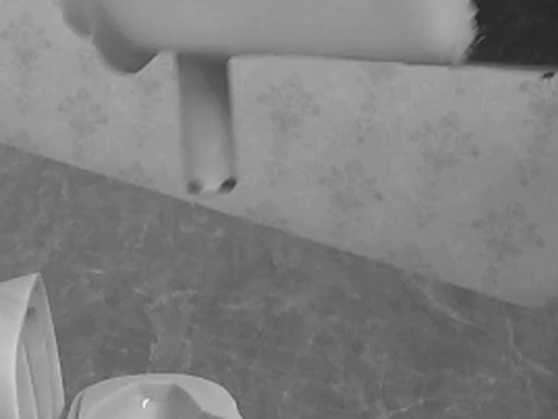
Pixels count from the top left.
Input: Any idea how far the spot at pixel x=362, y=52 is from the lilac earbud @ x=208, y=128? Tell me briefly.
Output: It comes to 2.1 cm.
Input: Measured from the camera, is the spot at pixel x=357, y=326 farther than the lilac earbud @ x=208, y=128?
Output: yes
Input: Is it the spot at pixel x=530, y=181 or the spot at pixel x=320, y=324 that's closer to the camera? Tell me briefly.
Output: the spot at pixel x=320, y=324
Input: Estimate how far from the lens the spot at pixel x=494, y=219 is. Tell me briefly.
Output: The camera is 73.4 cm from the spot at pixel x=494, y=219.
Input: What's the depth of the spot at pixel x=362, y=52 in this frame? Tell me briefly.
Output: The depth is 8.7 cm.
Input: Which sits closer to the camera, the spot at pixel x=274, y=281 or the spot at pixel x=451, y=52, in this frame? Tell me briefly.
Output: Looks like the spot at pixel x=451, y=52.
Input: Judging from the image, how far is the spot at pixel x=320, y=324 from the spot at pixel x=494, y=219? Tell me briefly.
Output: Best guess: 21.6 cm.
